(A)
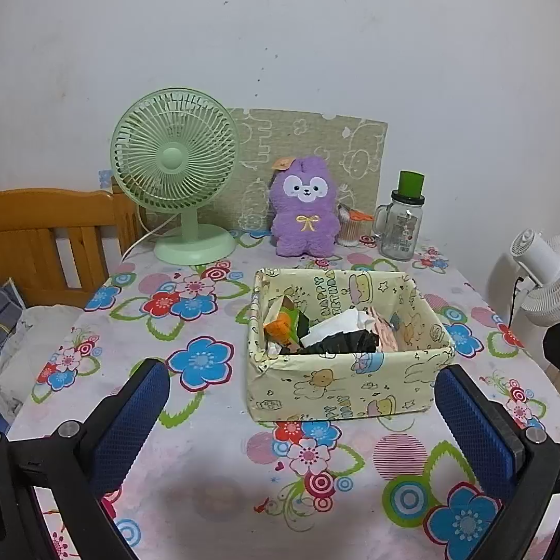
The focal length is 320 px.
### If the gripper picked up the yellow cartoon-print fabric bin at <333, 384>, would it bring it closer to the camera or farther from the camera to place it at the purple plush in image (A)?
Farther

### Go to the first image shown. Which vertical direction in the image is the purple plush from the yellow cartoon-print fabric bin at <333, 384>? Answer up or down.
Up

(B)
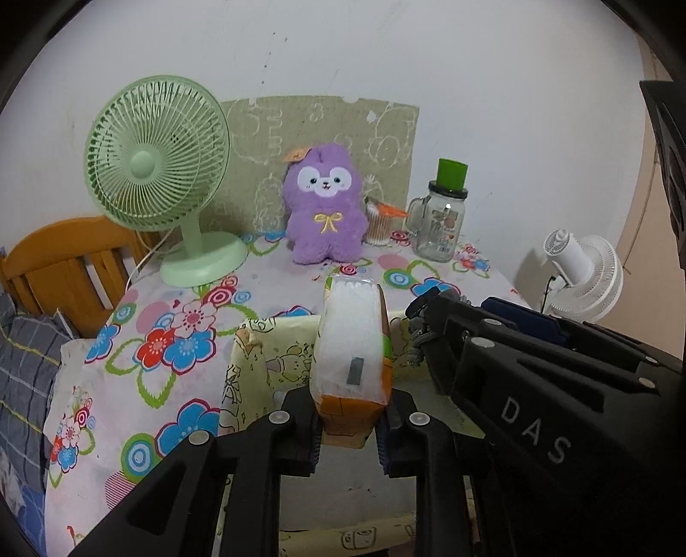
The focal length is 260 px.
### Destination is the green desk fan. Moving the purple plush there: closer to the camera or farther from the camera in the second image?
Closer

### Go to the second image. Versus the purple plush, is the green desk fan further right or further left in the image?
Left

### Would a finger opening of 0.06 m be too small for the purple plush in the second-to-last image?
Yes

